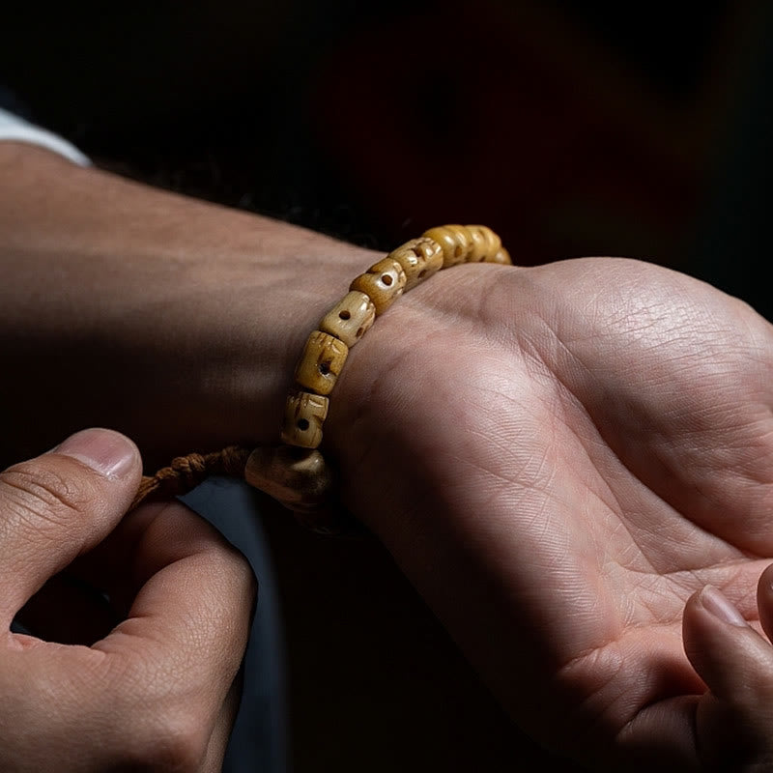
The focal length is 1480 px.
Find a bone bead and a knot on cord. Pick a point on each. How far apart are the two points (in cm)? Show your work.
Bone bead: pixel (290, 475), depth ≈ 27.6 cm
Knot on cord: pixel (191, 472), depth ≈ 29.0 cm
Difference in the image plane ≈ 2.0 cm
Depth difference = 29.0 - 27.6 = 1.4 cm
Straight-line distance = √(difference in the image plane² + depth difference²) = √(2.0² + 1.4²) = 2.4 cm
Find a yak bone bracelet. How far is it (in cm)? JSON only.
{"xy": [320, 376], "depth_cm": 28.0}
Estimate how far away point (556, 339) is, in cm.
28.7
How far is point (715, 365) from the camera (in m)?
0.287
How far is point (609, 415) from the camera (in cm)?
28.5
